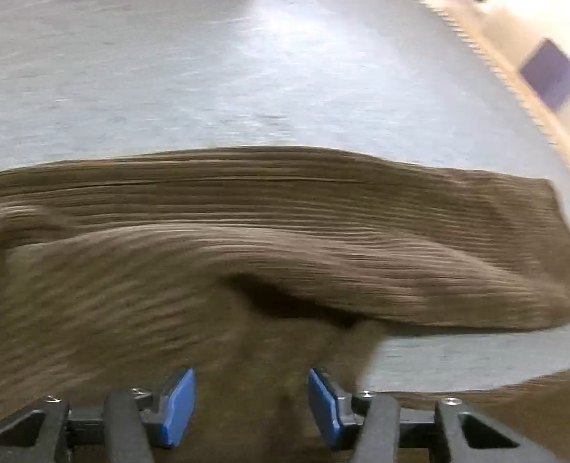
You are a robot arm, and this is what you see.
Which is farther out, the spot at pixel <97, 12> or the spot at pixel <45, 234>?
the spot at pixel <97, 12>

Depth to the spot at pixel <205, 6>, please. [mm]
508 millimeters

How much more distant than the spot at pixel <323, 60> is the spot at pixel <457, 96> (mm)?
179 millimeters

